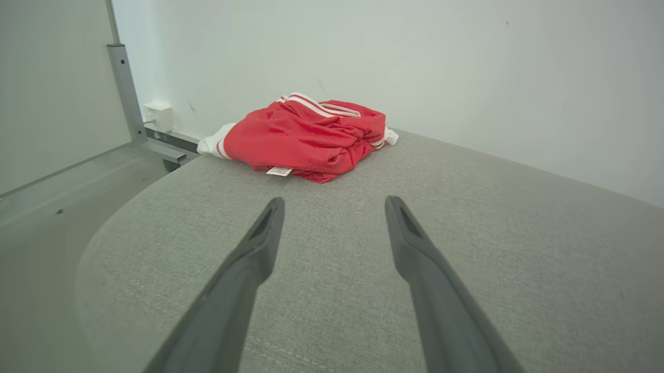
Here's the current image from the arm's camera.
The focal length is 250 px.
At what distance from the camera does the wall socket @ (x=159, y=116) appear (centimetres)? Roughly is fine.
It's about 85 centimetres away.
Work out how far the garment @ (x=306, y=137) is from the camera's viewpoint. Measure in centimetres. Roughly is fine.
I'd say 31 centimetres.
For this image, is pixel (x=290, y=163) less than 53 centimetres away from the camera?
yes
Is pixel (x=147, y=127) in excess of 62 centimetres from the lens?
yes
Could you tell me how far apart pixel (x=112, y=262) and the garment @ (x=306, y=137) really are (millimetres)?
That's roughly 232 millimetres.
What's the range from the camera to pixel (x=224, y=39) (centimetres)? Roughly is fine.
Close to 71 centimetres.
